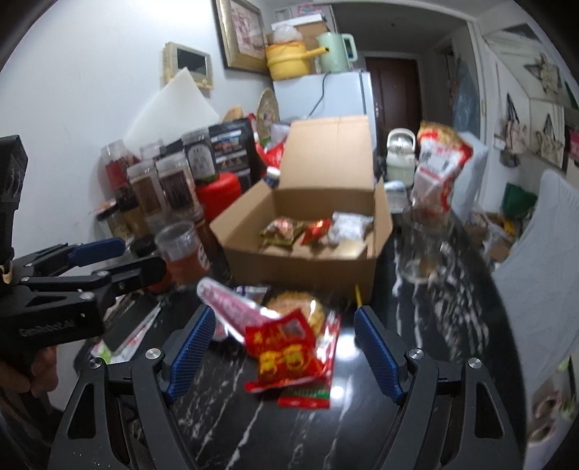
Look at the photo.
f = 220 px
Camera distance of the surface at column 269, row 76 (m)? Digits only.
1.063

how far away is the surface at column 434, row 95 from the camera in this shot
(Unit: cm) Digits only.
216.6

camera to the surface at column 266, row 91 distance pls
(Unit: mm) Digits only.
668

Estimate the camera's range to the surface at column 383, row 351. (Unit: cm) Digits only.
8.2

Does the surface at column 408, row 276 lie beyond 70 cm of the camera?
no

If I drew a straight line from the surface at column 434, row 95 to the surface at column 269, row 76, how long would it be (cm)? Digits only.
284.0

